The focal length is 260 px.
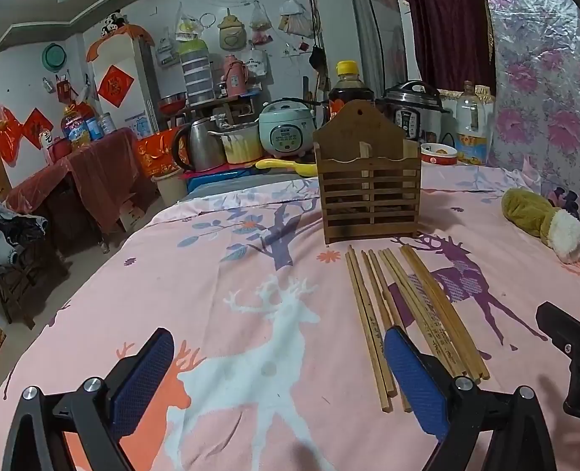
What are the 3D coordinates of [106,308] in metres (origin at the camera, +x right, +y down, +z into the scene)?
(-0.250, 0.094, 0.277)

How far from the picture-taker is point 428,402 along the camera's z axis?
65 millimetres

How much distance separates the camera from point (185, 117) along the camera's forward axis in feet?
6.704

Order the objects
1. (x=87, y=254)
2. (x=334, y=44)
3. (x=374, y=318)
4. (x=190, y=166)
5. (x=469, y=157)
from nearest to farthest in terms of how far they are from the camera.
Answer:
(x=374, y=318) → (x=469, y=157) → (x=190, y=166) → (x=87, y=254) → (x=334, y=44)

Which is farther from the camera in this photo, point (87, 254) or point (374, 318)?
point (87, 254)

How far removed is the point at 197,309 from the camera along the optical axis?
26.5 cm

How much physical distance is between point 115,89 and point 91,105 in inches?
21.61

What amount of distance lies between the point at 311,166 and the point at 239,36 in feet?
6.613

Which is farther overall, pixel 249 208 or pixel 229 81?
pixel 229 81

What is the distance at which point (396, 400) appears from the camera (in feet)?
0.488

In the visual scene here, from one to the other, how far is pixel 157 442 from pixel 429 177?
2.234ft

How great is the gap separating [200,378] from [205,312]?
85mm

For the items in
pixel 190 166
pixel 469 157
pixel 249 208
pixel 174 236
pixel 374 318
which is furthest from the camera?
pixel 190 166

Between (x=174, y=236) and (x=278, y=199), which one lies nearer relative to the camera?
(x=174, y=236)

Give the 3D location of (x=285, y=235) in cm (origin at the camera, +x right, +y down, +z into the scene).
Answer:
(-0.7, 0.0, 39.5)

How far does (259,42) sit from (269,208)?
7.194ft

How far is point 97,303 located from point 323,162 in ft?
1.222

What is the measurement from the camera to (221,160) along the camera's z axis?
39.86 inches

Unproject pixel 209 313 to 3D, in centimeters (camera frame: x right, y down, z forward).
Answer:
(-8.6, 8.2, 25.7)

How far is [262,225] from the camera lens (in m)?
0.439

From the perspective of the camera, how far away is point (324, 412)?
15.0 centimetres

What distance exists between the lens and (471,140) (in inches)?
23.81

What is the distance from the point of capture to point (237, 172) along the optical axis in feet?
3.086
